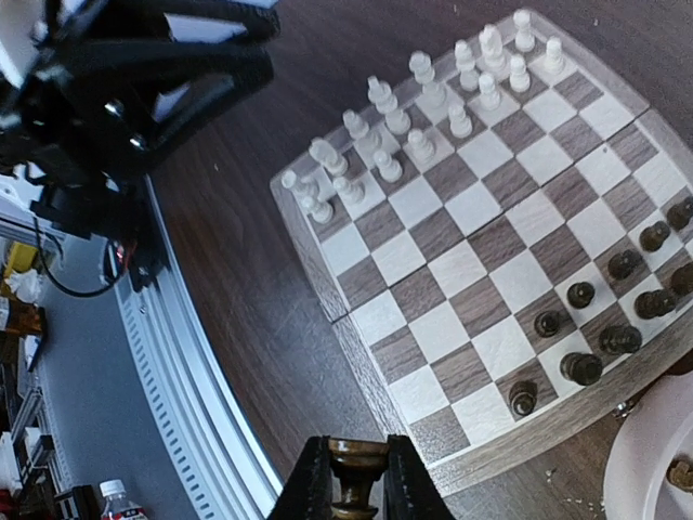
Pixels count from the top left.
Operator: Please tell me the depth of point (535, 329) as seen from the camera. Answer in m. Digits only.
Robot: 0.199
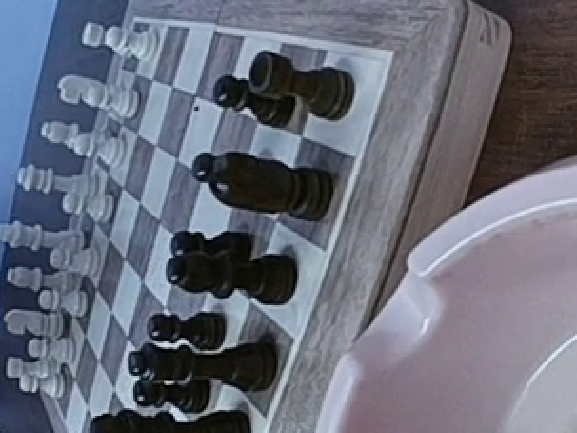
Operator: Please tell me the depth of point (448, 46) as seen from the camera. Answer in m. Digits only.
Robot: 0.171
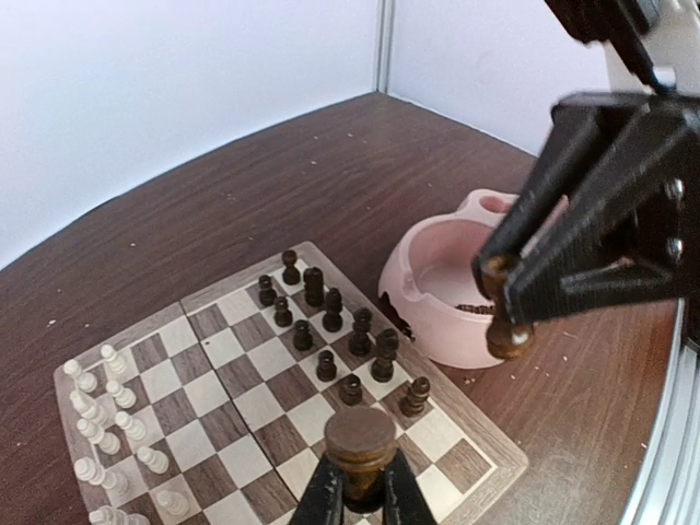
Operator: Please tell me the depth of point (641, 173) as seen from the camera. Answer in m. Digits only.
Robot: 0.080
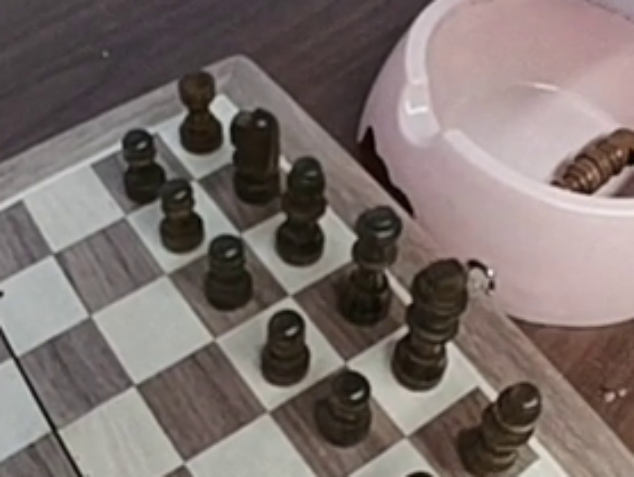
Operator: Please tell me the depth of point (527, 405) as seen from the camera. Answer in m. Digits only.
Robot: 0.189
